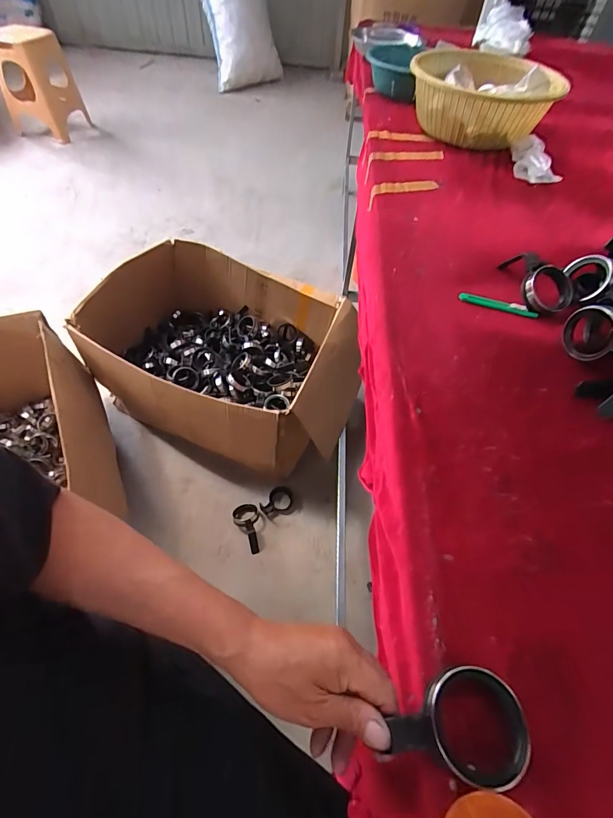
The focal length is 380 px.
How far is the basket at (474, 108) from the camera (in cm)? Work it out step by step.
Edges: (410, 62), (570, 90)
True size ≈ 40.3 cm
Size in the image = √((570 - 410)² + (90 - 62)²) = 162 px
Depth = focal length · true size / size in the image = 380 · 40.3 / 162 = 94.5 cm
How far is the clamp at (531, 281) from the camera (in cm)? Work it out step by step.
Edges: (519, 254), (561, 311)
True size ≈ 11.0 cm
Size in the image = √((561 - 519)² + (311 - 254)²) = 71 px
Depth = focal length · true size / size in the image = 380 · 11.0 / 71 = 58.9 cm
